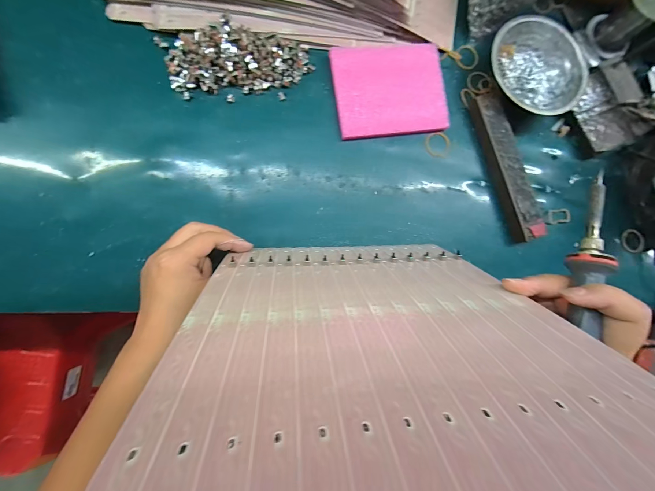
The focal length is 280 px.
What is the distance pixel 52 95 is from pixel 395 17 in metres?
0.40

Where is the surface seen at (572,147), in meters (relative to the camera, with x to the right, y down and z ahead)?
(0.338, -0.135, 0.380)

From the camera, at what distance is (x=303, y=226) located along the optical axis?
32.8 centimetres

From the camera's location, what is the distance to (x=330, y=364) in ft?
0.46

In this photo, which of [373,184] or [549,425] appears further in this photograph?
[373,184]

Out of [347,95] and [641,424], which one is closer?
[641,424]

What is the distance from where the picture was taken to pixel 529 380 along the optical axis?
13.2 cm

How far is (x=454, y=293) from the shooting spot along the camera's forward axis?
0.691ft

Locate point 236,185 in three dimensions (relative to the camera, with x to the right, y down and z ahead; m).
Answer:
(-0.106, -0.070, 0.321)

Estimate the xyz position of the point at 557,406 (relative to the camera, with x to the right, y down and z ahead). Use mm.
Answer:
(100, 70, 120)

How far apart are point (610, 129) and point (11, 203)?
28.89 inches

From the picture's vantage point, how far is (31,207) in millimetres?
287

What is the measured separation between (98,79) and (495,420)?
1.511 ft

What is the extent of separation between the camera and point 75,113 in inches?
12.00

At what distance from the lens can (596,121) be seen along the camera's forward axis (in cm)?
38.0

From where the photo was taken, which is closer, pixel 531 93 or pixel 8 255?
pixel 8 255

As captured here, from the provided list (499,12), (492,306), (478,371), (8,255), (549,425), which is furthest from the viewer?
(499,12)

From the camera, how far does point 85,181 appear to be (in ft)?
0.98

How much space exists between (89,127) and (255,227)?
0.697 feet

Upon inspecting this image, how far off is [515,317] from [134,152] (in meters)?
0.40

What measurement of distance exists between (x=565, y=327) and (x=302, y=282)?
6.96 inches

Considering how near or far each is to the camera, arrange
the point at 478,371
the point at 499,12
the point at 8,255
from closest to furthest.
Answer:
the point at 478,371
the point at 8,255
the point at 499,12

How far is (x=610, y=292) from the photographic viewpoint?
0.18m
